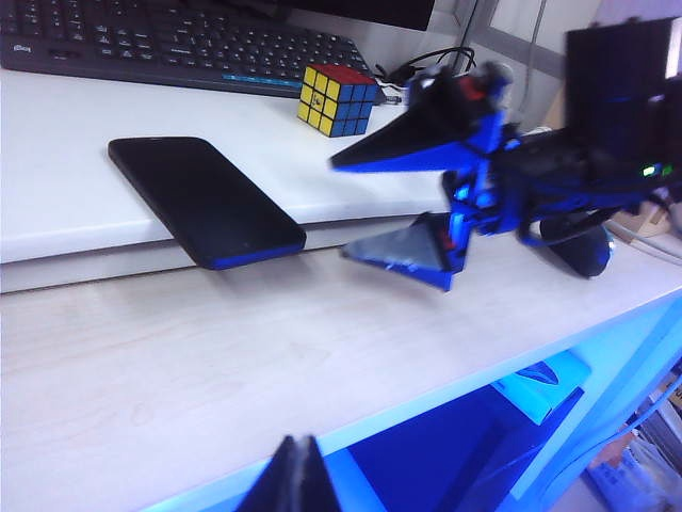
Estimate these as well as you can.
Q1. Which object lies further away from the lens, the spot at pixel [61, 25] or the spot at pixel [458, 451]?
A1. the spot at pixel [458, 451]

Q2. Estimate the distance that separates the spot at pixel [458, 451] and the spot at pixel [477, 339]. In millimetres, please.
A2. 492 millimetres

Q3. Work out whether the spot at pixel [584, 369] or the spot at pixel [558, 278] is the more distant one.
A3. the spot at pixel [584, 369]

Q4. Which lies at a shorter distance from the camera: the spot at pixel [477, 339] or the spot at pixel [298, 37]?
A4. the spot at pixel [477, 339]

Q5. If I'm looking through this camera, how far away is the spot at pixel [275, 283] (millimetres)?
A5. 388 millimetres

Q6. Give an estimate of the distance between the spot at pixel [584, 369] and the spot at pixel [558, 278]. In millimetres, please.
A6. 394 millimetres

